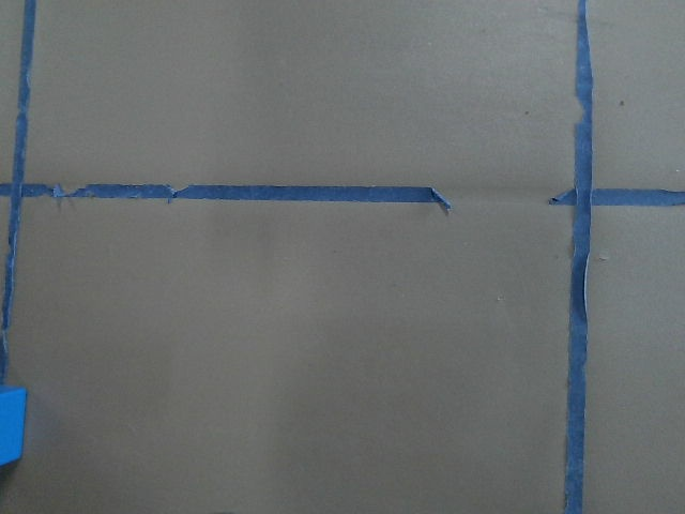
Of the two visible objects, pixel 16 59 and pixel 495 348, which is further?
pixel 16 59

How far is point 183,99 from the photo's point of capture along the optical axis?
34.9cm

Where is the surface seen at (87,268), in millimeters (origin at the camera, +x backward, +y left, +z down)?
(-355, 184, 9)

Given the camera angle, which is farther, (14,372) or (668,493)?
(14,372)

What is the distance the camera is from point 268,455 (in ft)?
1.061

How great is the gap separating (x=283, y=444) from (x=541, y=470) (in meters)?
0.159

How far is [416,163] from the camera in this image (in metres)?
0.318

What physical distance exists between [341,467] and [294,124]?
22.6 centimetres

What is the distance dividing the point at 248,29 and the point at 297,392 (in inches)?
9.84

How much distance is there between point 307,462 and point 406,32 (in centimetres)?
28.6

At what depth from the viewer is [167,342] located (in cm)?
34.0

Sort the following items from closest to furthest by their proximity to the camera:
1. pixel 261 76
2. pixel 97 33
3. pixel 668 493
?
1. pixel 668 493
2. pixel 261 76
3. pixel 97 33

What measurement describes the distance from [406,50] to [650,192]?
0.569 feet

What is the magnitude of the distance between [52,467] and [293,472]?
17.7 cm

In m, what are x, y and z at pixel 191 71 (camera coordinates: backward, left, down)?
(-0.350, 0.108, -0.130)

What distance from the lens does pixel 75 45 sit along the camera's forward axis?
368 millimetres

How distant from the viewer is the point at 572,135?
0.302 metres

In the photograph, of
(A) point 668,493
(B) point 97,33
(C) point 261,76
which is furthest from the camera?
(B) point 97,33

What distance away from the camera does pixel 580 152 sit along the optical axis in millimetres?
301

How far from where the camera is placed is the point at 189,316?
1.112 ft

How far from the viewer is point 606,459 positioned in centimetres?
28.8

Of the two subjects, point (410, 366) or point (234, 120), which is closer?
point (410, 366)

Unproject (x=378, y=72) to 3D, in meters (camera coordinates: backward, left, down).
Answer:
(-0.326, -0.023, -0.121)
